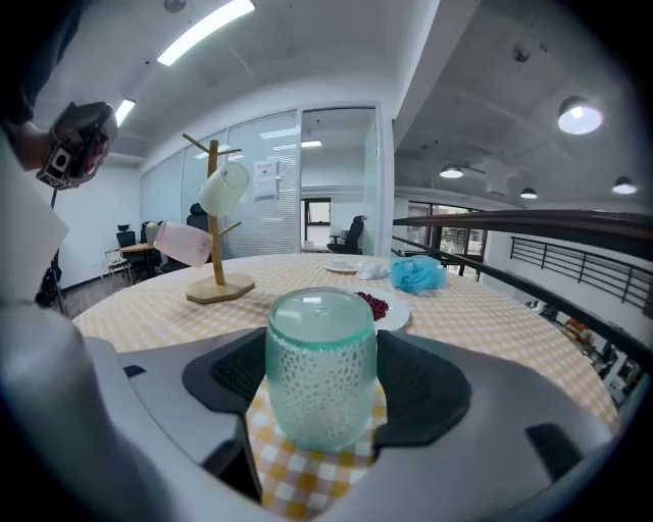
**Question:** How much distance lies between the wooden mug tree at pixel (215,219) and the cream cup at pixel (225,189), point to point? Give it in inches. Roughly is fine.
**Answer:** 4 in or so.

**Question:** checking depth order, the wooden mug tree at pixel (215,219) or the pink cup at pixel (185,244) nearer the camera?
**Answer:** The pink cup is nearer the lens.

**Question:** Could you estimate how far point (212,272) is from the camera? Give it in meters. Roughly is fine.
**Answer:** Somewhere near 0.43 m.

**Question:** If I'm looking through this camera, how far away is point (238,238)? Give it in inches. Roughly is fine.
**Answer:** Its depth is about 78 in.

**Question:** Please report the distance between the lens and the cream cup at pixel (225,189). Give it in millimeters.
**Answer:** About 230 mm.

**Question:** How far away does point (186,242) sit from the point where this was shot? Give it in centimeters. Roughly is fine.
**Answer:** Around 23 cm.

